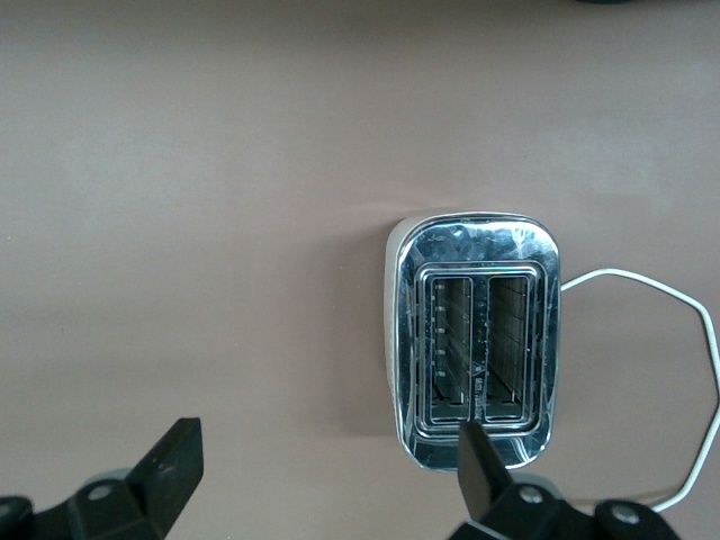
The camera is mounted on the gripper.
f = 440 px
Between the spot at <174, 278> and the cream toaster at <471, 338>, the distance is 39.1 centimeters.
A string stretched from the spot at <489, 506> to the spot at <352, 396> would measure 49.9 centimeters.
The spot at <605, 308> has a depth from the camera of 58.2 centimeters.
